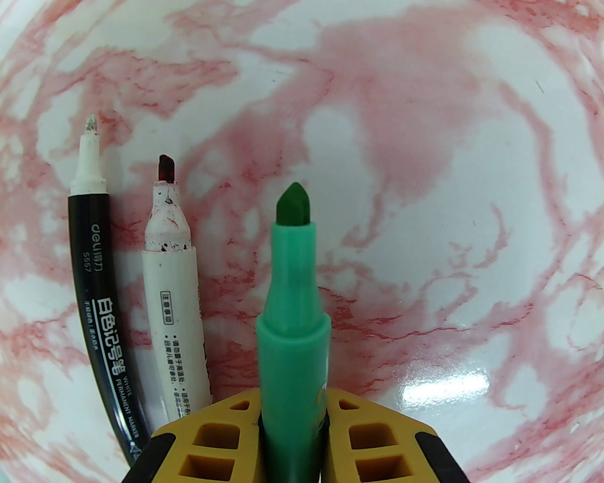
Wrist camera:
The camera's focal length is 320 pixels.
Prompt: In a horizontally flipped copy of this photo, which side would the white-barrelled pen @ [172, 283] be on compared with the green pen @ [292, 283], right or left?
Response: Right

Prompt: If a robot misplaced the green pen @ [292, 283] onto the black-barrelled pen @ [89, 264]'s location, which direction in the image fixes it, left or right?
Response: Right

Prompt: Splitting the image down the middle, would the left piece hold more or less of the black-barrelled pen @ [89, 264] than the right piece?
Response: More

